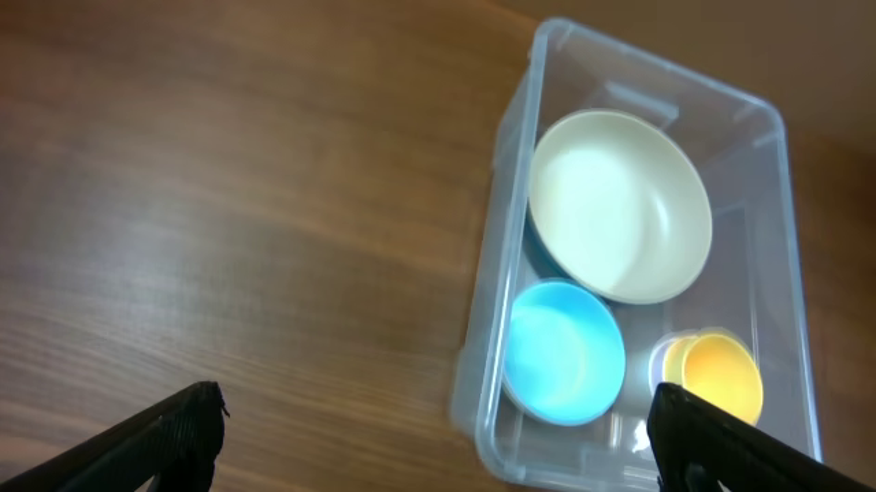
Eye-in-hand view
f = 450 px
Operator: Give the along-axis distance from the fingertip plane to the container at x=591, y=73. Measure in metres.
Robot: 0.398 m or so.
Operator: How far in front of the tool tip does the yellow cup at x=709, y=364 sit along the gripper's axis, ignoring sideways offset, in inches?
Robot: 8.0 in along the approach axis.
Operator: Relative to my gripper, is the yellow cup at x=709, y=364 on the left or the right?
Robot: Should be right.
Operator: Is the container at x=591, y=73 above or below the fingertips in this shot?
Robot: The container at x=591, y=73 appears above the fingertips in the shot.
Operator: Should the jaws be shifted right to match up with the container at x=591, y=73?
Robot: Yep.
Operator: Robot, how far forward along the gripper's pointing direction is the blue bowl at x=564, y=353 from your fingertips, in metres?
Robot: It's 0.258 m.
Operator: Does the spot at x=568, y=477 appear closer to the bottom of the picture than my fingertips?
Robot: Yep.
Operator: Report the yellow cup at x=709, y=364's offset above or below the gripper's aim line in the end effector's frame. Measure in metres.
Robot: Move 0.166 m down.
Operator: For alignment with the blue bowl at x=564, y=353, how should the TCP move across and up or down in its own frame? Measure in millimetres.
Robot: Shift 119 mm right and 200 mm down.
